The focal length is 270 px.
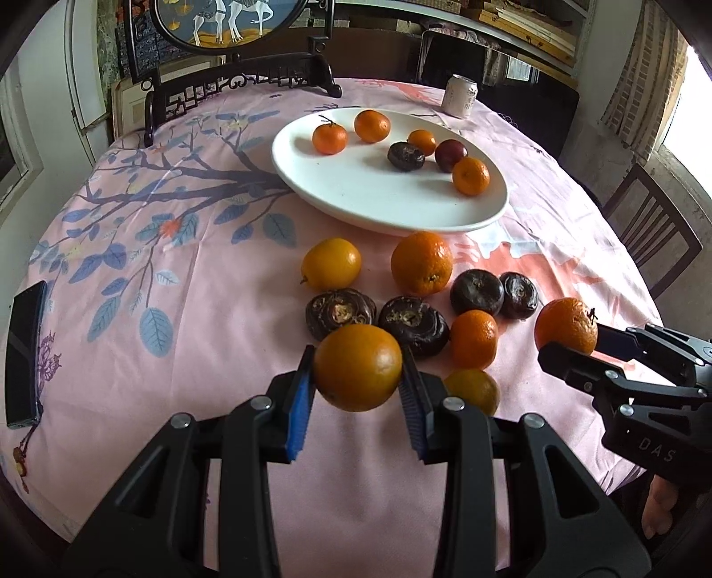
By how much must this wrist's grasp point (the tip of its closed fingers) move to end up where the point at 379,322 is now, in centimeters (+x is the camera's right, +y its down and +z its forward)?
(1.5, -1.0, 3.6)

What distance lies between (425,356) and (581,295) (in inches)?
8.07

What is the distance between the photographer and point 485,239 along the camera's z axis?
24.3 cm

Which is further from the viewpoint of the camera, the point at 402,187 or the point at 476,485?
the point at 402,187

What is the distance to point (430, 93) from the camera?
1.863 ft

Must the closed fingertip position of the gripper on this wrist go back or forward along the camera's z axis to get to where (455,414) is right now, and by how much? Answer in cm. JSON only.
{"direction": "back", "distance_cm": 6.3}

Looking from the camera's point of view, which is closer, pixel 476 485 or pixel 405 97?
pixel 476 485

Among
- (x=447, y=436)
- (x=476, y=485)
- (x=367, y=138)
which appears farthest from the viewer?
(x=367, y=138)

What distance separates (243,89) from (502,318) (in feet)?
2.138

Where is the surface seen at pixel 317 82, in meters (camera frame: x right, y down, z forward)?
(-0.084, -0.438, 0.480)

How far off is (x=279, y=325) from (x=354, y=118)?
30.0 cm

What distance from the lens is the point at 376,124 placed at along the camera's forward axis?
0.291 meters

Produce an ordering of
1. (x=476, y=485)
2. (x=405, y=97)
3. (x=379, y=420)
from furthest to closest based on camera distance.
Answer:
(x=405, y=97) → (x=379, y=420) → (x=476, y=485)

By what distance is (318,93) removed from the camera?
0.465 meters

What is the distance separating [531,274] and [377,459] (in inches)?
8.30

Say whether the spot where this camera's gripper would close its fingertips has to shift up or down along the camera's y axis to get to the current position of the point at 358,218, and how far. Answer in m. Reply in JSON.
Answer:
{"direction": "up", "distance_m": 0.079}

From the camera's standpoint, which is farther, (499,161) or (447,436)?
(499,161)

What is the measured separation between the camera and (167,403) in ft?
0.419

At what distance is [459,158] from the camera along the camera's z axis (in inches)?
10.70

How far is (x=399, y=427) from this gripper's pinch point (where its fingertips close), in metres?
0.056

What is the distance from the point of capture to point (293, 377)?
9.0 centimetres

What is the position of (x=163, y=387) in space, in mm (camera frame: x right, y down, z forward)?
(-122, 67, 133)

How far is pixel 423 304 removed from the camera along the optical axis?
17.1cm

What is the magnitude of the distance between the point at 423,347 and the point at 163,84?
22.65 inches

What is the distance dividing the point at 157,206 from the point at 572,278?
45.5cm

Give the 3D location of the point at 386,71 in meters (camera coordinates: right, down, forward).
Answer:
(0.133, -0.921, 0.931)

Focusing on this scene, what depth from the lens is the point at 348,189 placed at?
0.253 m
